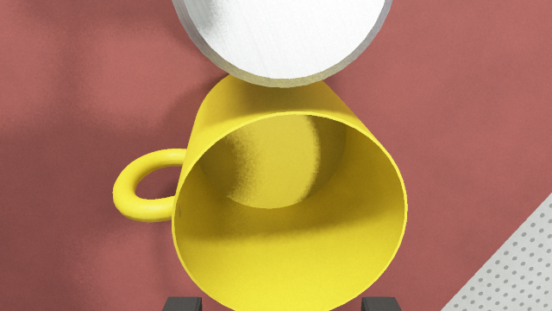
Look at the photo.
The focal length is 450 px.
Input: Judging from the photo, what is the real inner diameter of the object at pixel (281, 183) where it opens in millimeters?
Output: 95
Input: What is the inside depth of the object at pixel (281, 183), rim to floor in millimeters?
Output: 98
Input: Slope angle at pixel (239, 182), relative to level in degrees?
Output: 0
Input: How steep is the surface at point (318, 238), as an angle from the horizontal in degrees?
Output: 89
